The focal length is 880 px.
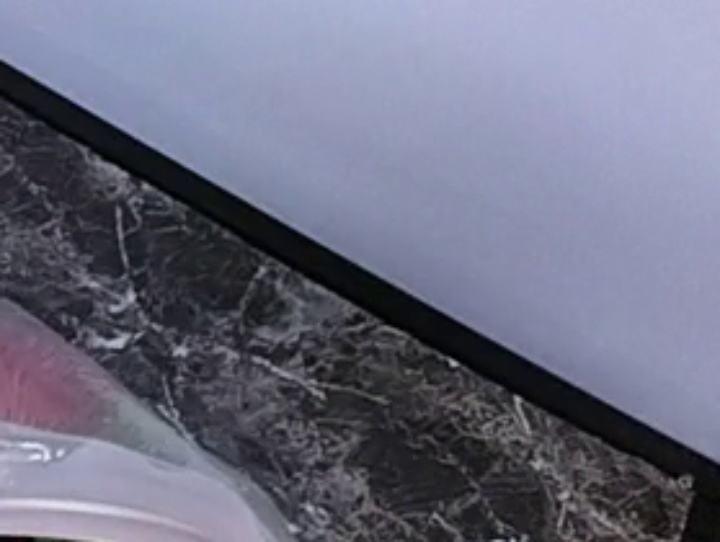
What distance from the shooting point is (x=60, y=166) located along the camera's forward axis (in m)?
0.52

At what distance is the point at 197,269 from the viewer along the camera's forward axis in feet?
1.69

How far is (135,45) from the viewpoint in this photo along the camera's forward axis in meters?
0.49

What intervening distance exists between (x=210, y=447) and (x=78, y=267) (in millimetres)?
129

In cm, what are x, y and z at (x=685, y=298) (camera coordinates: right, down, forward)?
(18.0, 1.7, 47.0)

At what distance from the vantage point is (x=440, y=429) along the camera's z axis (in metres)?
0.51

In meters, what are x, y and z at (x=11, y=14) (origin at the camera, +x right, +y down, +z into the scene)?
(-0.222, -0.161, 0.517)

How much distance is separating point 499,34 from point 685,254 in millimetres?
157

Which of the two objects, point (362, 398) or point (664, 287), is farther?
point (362, 398)

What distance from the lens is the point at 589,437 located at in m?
0.54

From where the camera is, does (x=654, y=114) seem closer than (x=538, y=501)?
Yes

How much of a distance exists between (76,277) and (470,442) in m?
0.25

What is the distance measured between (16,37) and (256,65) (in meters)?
0.18

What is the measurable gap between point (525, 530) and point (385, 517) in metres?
0.09

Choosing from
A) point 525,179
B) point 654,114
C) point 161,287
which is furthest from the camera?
point 161,287

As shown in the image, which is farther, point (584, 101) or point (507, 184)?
point (507, 184)

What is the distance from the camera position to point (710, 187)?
40.8cm

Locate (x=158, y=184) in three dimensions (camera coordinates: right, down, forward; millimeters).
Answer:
(-128, -54, 550)

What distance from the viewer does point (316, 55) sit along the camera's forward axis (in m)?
0.45

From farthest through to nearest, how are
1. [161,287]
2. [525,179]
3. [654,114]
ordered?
[161,287], [525,179], [654,114]

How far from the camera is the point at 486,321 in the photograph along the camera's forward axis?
555 mm

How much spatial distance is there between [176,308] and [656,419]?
31.8 centimetres

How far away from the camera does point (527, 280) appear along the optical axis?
1.676ft
